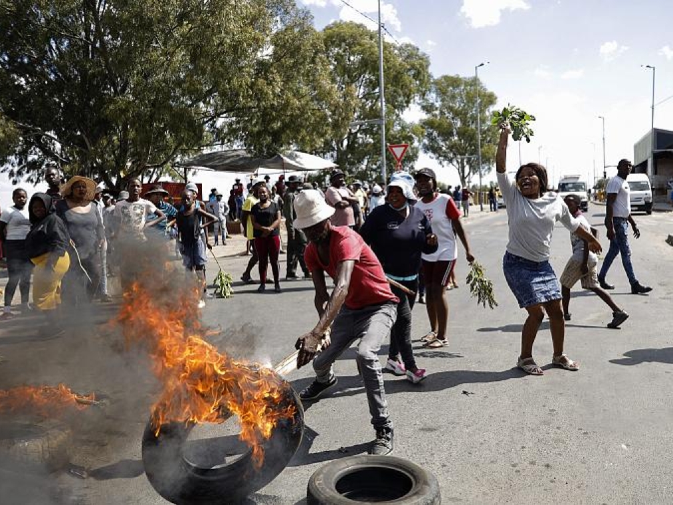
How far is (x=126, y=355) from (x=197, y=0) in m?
12.9

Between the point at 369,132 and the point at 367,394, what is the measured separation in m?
38.7

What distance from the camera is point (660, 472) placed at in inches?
137

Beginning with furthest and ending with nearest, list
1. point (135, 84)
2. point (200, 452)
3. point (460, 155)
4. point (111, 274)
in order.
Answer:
point (460, 155) > point (135, 84) > point (111, 274) > point (200, 452)

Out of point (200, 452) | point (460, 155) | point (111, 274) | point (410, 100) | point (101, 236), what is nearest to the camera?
point (200, 452)

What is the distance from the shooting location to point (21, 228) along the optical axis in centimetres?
819

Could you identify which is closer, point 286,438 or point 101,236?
point 286,438

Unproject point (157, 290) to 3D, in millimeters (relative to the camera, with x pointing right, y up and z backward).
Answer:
(-1206, -258, -4098)

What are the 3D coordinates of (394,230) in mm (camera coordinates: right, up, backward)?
(515, 198, -5358)

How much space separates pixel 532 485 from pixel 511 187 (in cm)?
279

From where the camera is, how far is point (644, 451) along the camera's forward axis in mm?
3752

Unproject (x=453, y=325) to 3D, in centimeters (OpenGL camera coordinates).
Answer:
(144, -90, -739)

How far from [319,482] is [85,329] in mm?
2466

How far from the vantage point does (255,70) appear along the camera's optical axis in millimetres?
16531

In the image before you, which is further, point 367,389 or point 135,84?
point 135,84

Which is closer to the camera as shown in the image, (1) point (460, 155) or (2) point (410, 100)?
(2) point (410, 100)

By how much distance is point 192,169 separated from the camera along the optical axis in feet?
71.5

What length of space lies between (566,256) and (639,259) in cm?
155

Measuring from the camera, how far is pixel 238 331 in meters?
4.12

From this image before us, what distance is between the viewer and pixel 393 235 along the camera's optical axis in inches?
210

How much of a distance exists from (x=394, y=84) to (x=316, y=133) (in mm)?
25604

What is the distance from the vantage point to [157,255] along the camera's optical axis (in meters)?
5.00

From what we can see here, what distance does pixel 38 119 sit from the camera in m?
14.8
